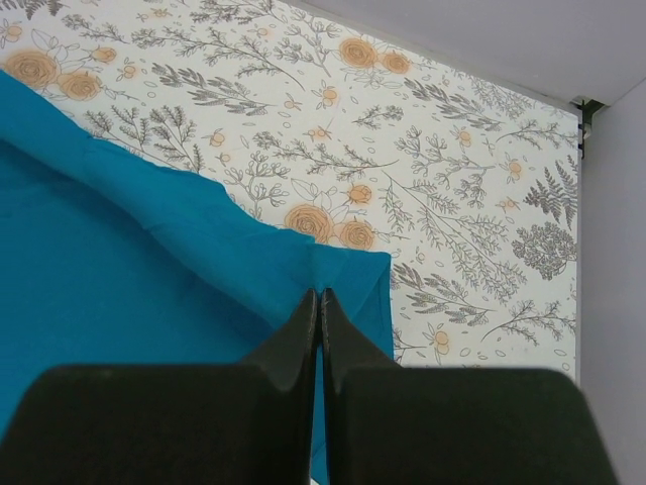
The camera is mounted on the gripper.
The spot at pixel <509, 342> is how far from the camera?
320 millimetres
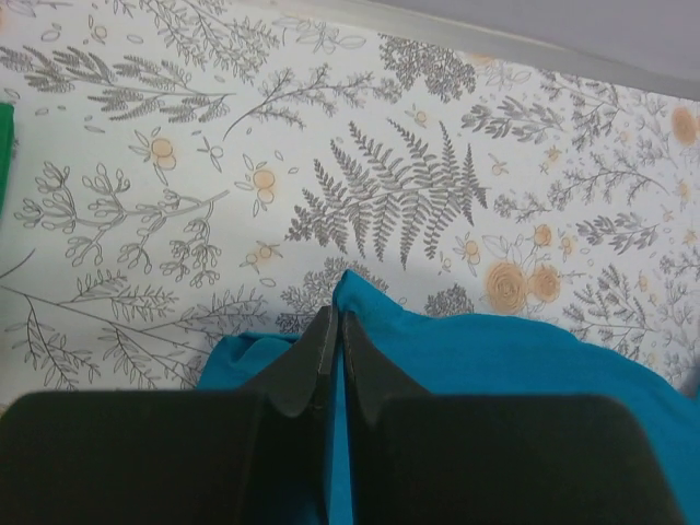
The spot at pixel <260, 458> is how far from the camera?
36 millimetres
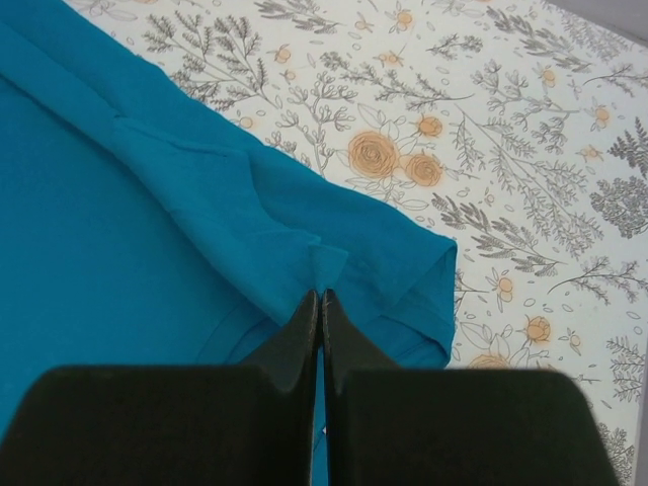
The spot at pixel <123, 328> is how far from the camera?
235 millimetres
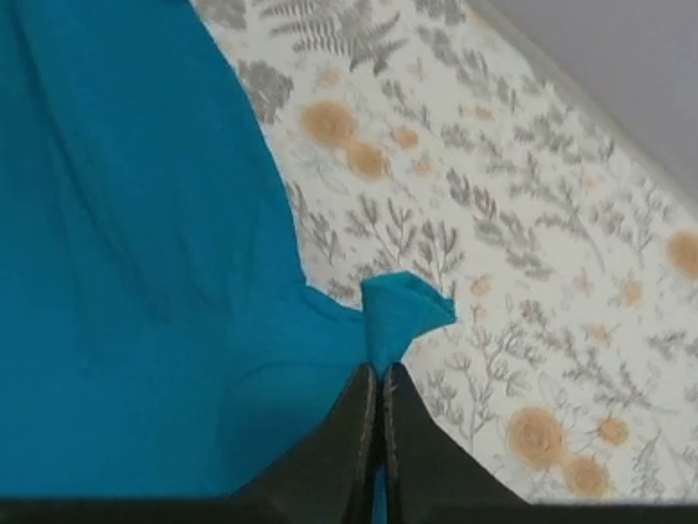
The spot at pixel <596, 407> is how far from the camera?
456 millimetres
